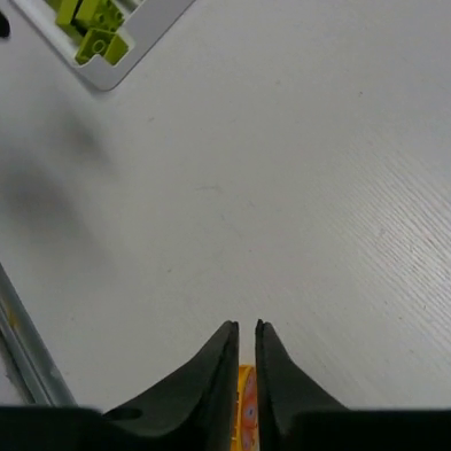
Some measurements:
lateral correction for the shallow white divided plastic tray at column 99, row 68:
left
